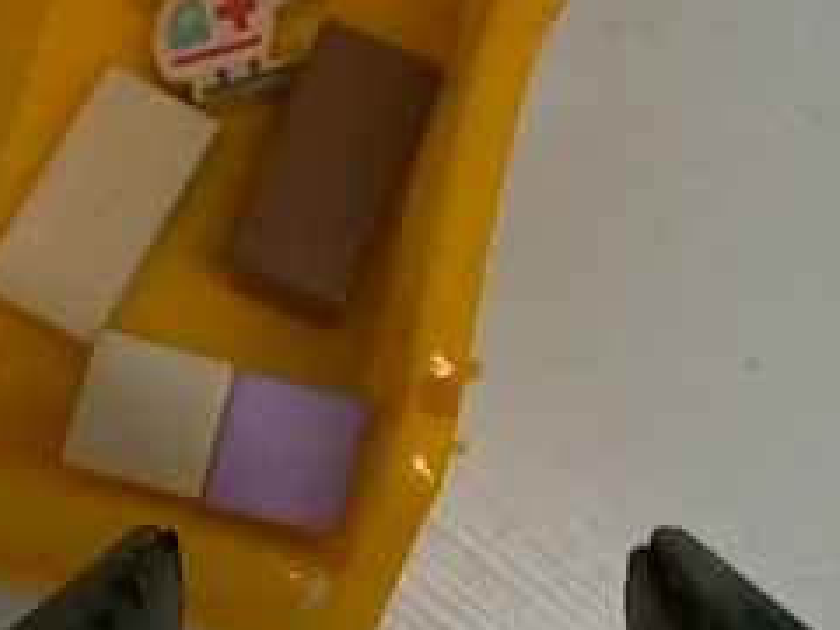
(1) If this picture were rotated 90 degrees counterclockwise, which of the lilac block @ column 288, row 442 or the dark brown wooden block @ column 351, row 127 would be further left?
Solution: the dark brown wooden block
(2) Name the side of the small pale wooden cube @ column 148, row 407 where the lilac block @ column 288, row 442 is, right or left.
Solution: right
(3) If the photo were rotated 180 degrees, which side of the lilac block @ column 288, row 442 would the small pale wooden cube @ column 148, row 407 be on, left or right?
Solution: right
